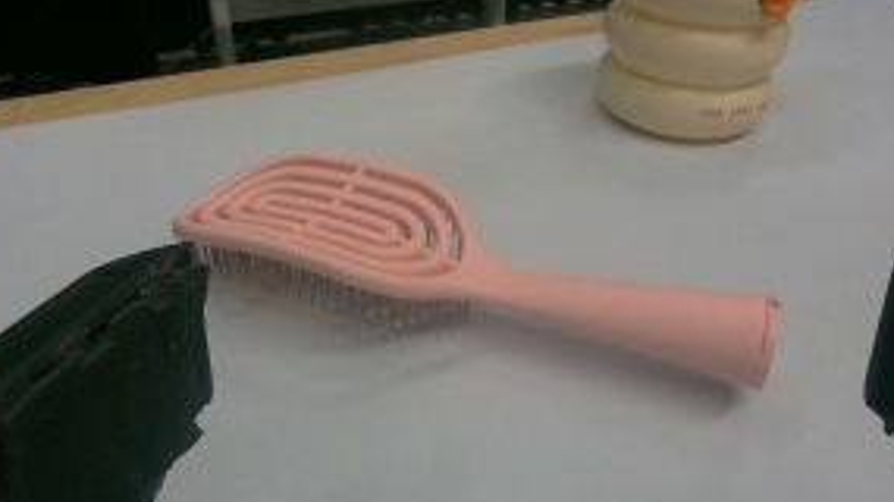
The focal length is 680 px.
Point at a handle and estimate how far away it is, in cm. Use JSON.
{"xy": [701, 331], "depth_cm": 21.6}
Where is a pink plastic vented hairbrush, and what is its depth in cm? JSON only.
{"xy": [343, 230], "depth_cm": 24.9}
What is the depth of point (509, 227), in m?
0.311
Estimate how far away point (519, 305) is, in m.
0.238
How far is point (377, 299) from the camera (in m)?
0.269
